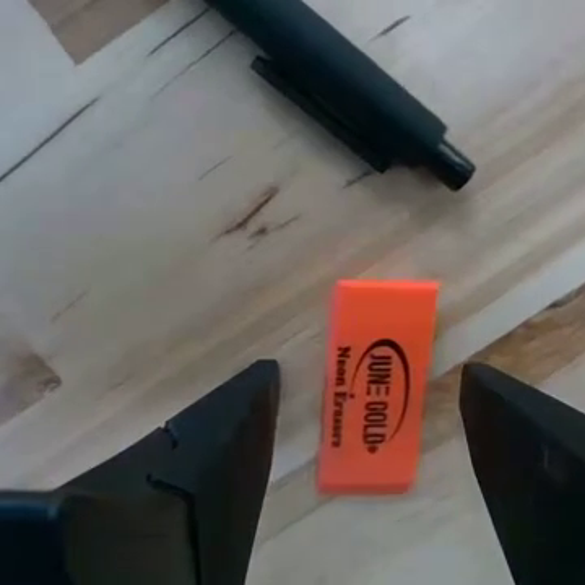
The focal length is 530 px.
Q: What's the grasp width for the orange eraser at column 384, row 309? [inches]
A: 0.8 inches
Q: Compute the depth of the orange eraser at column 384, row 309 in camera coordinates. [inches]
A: 3.8 inches
